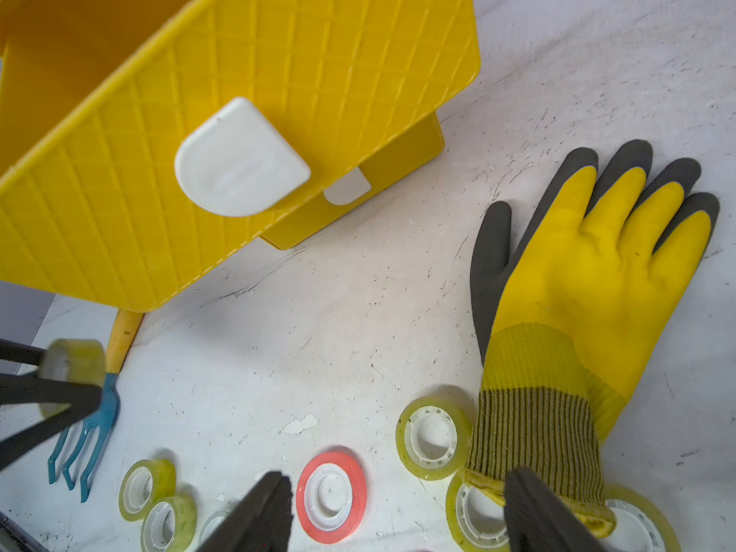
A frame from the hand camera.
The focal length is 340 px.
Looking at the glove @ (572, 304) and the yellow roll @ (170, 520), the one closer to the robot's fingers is the glove.
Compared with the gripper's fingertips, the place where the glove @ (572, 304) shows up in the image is higher.
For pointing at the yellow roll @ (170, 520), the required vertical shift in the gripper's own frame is down.
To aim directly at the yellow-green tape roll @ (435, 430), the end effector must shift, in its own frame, down.
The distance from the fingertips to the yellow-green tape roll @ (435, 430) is 150 mm.
